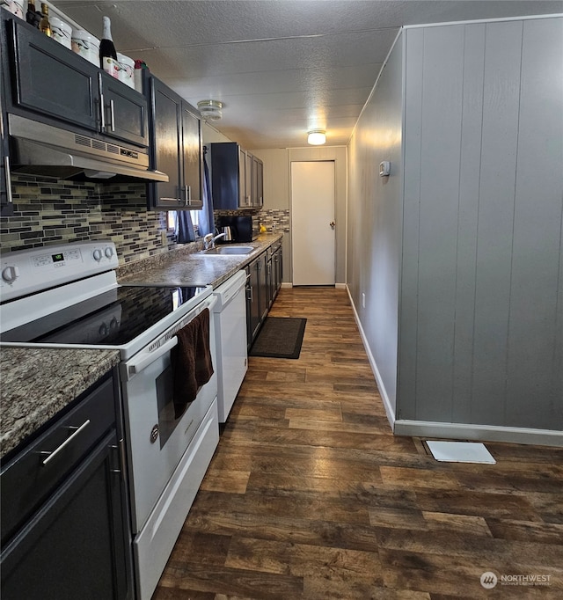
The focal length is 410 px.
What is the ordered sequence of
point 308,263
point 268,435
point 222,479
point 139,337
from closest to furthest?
point 139,337 → point 222,479 → point 268,435 → point 308,263

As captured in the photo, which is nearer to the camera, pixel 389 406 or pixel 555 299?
pixel 555 299

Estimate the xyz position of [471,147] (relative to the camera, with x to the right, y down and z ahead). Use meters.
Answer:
(0.97, -0.78, 2.12)

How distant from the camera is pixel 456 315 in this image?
2.26 meters

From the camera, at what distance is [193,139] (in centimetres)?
301

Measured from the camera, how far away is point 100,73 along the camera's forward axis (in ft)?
5.53

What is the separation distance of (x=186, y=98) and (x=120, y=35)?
1.35 m

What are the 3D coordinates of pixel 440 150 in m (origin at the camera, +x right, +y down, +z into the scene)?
(0.82, -0.77, 2.14)

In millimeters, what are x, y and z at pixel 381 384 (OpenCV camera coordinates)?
(701, 590, 2908)

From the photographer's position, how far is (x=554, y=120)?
2029mm

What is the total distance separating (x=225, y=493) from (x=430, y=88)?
7.30 feet

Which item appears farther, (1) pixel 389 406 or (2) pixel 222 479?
(1) pixel 389 406

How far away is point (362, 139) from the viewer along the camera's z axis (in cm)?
400

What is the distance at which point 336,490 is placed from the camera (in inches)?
76.0

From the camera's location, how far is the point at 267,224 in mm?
6680

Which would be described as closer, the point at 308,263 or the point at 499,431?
the point at 499,431

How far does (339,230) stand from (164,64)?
4332mm

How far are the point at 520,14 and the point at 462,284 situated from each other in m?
1.31

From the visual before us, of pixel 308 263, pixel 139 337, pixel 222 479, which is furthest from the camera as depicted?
pixel 308 263

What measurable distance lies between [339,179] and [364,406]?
4.51m

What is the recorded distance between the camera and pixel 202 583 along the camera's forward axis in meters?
1.46

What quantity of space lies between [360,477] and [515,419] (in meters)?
0.98

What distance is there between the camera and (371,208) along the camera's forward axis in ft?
11.1
